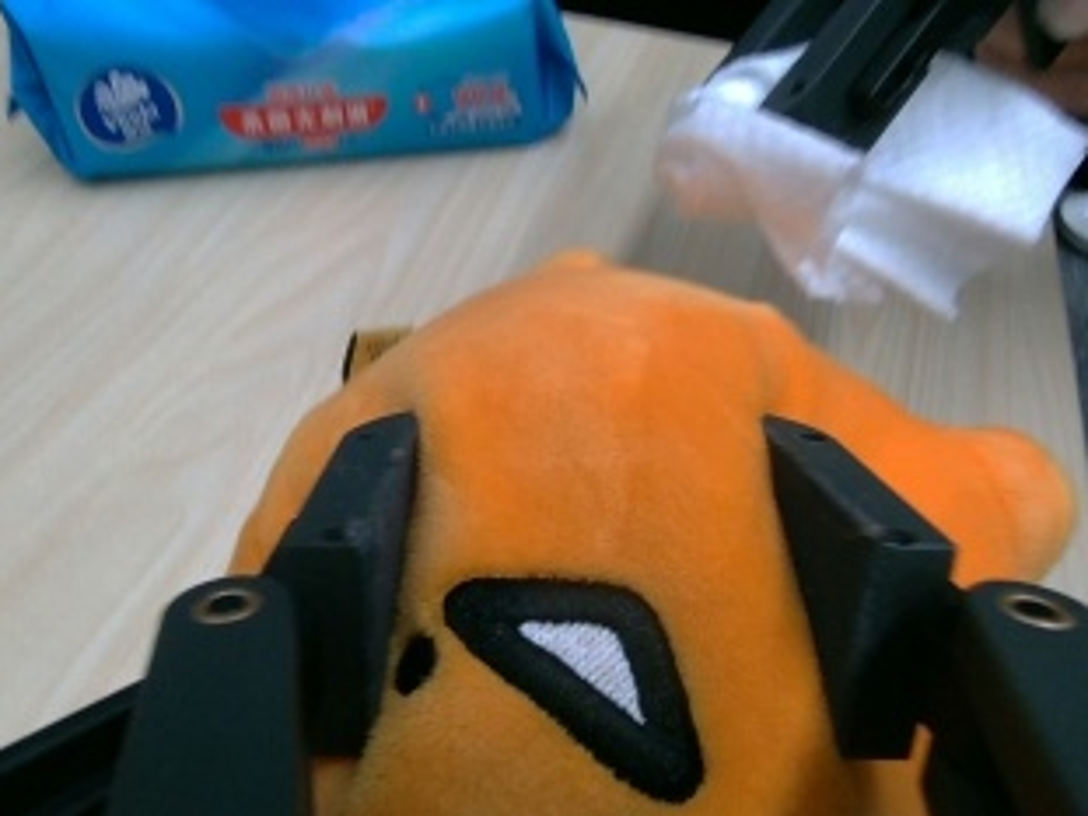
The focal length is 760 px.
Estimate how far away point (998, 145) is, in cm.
14.9
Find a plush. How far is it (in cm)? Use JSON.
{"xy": [603, 712], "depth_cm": 7.5}
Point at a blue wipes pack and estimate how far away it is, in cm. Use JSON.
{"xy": [162, 85], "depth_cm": 26.3}
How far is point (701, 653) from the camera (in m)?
0.080
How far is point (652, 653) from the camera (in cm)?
8.0
